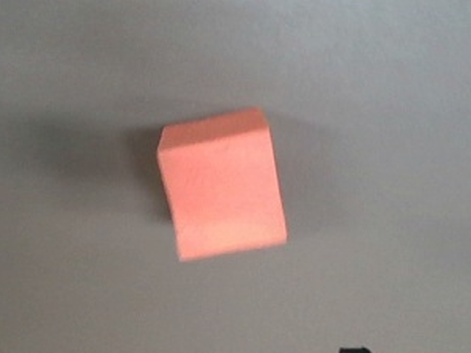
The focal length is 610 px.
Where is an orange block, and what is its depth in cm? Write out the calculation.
Pixel: (216, 161)
Edges: (208, 118), (235, 251)
Size in pixels = √((235 - 208)² + (251 - 118)²) = 136 px
Physical size ≈ 7.7 cm
Depth = focal length · physical size / size in pixels = 610 · 7.7 / 136 = 34.5 cm
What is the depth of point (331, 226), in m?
0.384
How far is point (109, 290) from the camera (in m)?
0.397
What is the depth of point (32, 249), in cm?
39.1
